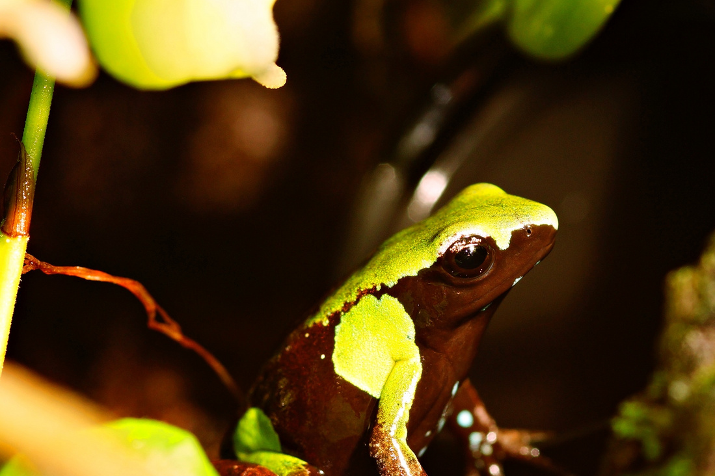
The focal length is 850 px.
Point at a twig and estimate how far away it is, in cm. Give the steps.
Position in the image: (149, 306)
Edges: (27, 253), (242, 395)
Apparent span = √((242 - 27)² + (395 - 253)²) = 258 px
True span ≈ 1.5 cm
Distance = focal length × true span / apparent span = 850 × 1.5 / 258 = 4.9 cm
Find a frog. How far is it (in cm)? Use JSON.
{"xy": [391, 380], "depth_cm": 5.2}
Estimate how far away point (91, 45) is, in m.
0.04
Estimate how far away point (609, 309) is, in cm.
6.2
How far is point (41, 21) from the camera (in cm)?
3.3
